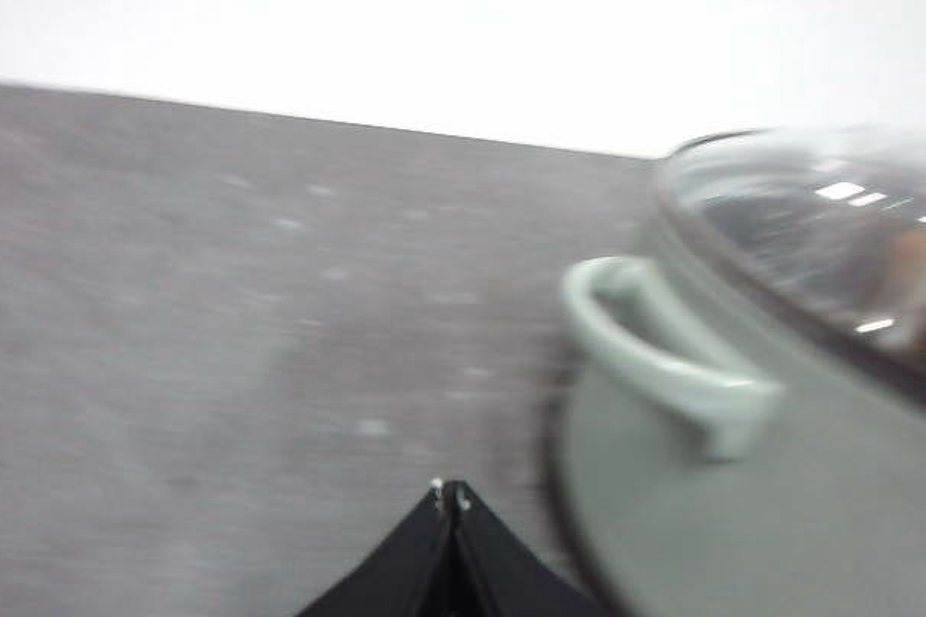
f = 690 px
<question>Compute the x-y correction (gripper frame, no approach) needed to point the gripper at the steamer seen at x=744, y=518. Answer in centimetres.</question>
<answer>8 cm right, 3 cm down</answer>
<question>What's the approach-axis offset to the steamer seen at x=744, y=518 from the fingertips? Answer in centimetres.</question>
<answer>~5 cm</answer>
